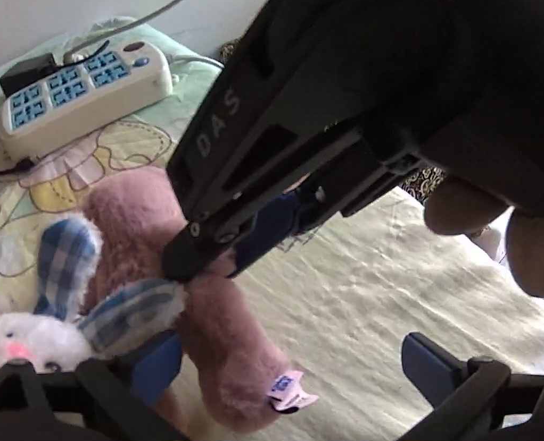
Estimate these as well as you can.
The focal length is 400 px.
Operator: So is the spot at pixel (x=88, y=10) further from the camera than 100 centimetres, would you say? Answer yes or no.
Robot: no
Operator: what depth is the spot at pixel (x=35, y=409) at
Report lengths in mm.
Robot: 66 millimetres, roughly.
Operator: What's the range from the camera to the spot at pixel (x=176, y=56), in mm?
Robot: The spot at pixel (x=176, y=56) sits about 373 millimetres away.
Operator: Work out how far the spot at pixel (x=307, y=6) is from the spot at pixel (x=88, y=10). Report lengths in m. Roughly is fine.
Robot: Approximately 0.56 metres.
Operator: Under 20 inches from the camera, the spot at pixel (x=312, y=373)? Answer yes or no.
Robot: yes
